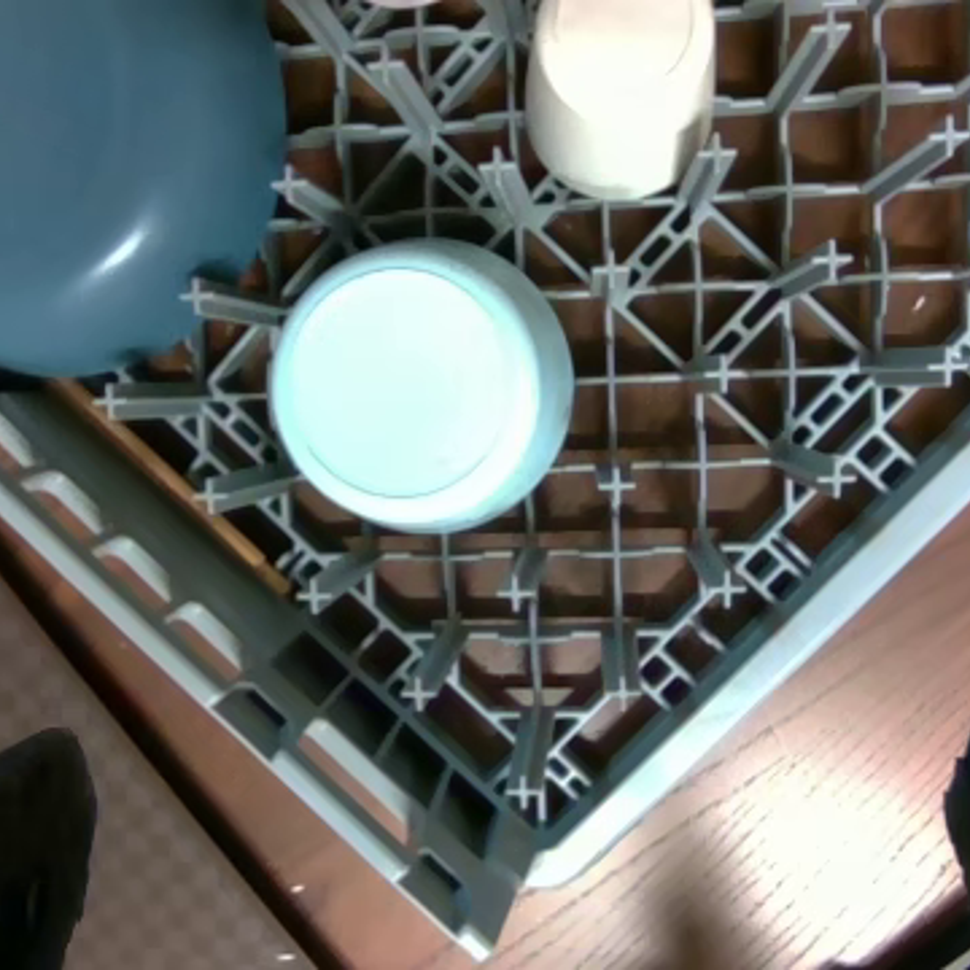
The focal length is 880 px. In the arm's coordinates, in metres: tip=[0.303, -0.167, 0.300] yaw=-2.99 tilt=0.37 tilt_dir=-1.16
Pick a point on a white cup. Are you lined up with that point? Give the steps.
White cup: at (421, 378)
Spot straight below the gripper: (577, 511)
Offset right in the image ≈ -0.053 m
Offset up in the image ≈ 0.056 m
Image right, in the arm's axes = (cos(yaw), sin(yaw)) = (cos(-2.99), sin(-2.99)) = (-0.989, -0.151)
Image up, in the arm's axes = (-sin(yaw), cos(yaw)) = (0.151, -0.989)
Move = offset right · image right + offset up · image up = -0.053 · (-0.989, -0.151) + 0.056 · (0.151, -0.989) = (0.061, -0.047) m
New position = tip + move = (0.303, -0.167) + (0.061, -0.047) = (0.364, -0.214) m
Distance to move = √(0.061² + (-0.047)²) = 0.077 m
Lined up (within 0.02 m)? 0.077 ≥ 0.02, so no
